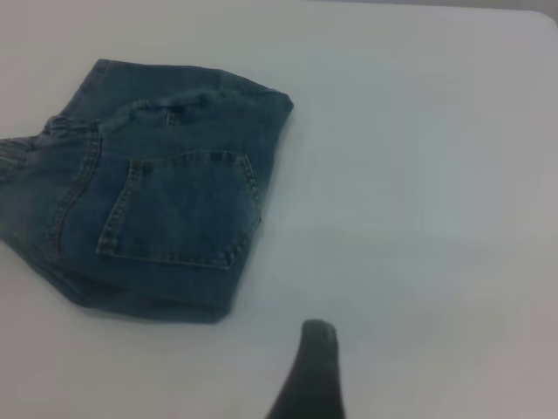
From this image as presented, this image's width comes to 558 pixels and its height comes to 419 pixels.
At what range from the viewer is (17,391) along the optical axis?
404 millimetres

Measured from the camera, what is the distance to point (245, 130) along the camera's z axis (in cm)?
53.7

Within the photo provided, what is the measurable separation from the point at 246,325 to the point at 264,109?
23.7 cm

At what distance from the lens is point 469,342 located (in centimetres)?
42.5

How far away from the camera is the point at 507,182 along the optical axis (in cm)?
51.8

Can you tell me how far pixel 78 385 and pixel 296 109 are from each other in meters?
0.349

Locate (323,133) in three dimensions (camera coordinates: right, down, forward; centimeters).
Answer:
(5.2, -8.7, 55.9)

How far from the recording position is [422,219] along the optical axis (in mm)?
494

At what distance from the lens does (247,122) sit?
545 mm

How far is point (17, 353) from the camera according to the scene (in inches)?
16.58

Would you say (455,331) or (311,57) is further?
(311,57)

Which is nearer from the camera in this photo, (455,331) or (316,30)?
(455,331)

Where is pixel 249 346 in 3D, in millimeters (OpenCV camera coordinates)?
(-20, 105, 425)

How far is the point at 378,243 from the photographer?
0.479 m

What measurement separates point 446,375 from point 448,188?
7.27 inches

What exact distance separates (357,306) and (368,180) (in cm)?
13.8

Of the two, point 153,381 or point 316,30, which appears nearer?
point 153,381

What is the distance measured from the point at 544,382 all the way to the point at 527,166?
0.221 meters

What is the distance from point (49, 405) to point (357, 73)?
0.461m

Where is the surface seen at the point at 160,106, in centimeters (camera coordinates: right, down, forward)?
(-11.8, -11.3, 55.3)

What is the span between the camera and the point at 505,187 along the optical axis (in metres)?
0.514
